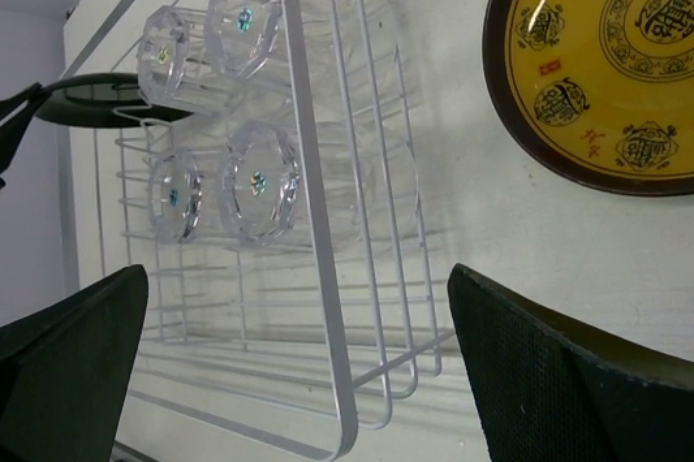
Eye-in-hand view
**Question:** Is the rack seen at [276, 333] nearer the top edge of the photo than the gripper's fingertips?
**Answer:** No.

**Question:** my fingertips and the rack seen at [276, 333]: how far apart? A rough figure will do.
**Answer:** Roughly 30 centimeters.

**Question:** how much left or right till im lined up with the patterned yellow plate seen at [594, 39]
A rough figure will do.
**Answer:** It comes to 14 centimeters to the right.

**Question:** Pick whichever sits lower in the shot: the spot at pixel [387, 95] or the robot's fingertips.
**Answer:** The robot's fingertips are lower in the shot.

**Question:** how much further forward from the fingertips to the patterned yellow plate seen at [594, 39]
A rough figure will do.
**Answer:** Around 12 centimeters forward.

